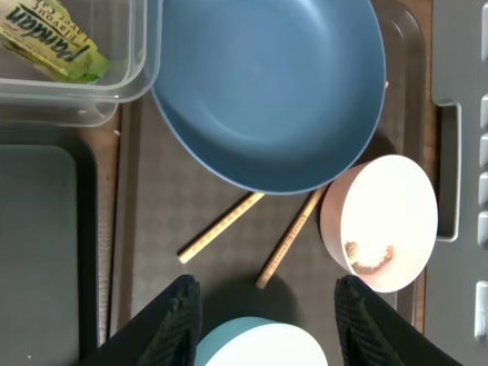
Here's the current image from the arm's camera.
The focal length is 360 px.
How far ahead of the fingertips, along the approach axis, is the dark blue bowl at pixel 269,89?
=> Roughly 9 in.
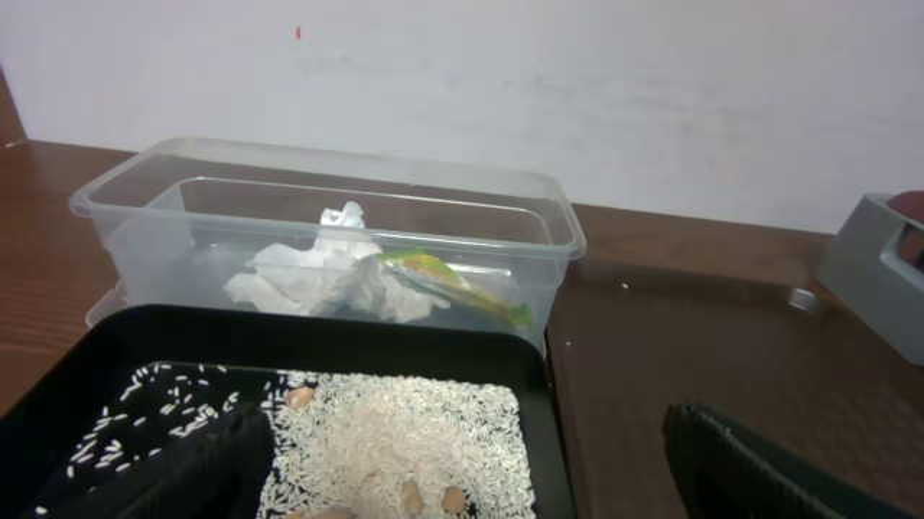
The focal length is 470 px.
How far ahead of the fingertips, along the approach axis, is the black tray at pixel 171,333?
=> Roughly 7 in.
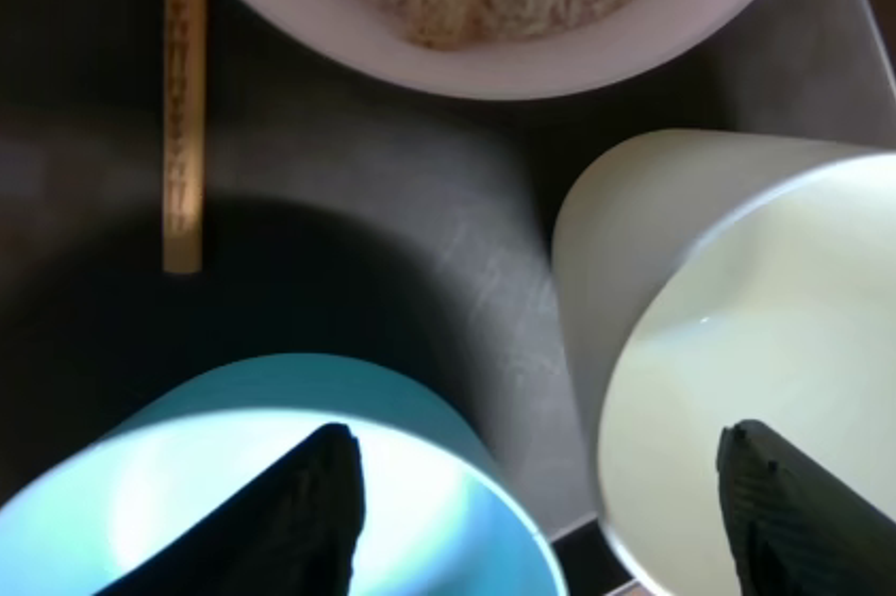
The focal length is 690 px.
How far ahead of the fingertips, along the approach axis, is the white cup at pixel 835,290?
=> Roughly 2 in.
